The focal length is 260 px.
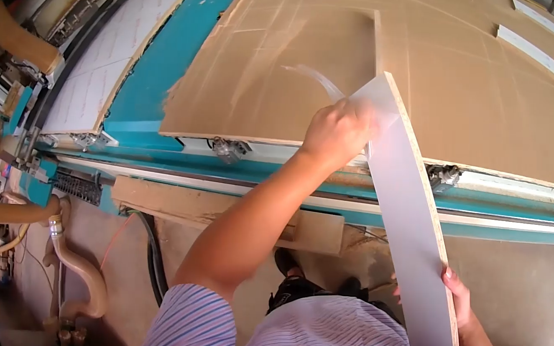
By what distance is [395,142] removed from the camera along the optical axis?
33.0 cm

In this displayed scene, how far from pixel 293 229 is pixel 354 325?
2.002ft

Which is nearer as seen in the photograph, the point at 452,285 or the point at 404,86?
the point at 452,285

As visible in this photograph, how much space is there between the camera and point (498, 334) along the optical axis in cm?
97.6

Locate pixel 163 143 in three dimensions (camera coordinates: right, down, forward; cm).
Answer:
(-46.1, -12.1, 96.1)

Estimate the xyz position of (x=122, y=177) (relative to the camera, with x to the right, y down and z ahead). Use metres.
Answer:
(-0.912, 0.015, 1.303)

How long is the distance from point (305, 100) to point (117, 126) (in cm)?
79.5

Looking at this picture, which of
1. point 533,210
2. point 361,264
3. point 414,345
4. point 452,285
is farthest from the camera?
point 361,264

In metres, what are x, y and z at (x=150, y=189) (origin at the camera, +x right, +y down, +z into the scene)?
(-0.663, 0.076, 1.211)

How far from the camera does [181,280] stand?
290mm

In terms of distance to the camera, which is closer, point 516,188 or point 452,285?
point 452,285

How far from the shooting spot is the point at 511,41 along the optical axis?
23.33 inches

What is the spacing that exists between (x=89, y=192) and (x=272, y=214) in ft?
6.77

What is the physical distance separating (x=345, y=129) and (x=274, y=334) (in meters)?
0.28

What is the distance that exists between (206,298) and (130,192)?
1213 mm

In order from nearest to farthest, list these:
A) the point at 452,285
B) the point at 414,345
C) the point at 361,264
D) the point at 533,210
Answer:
1. the point at 452,285
2. the point at 414,345
3. the point at 533,210
4. the point at 361,264

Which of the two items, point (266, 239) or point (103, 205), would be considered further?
point (103, 205)

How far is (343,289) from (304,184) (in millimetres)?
1116

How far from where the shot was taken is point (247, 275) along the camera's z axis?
0.979ft

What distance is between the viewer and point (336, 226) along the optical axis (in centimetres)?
97.6

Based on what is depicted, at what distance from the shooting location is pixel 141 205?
3.808 feet

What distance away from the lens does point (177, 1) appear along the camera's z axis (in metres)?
1.18

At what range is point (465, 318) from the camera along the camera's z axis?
9.86 inches
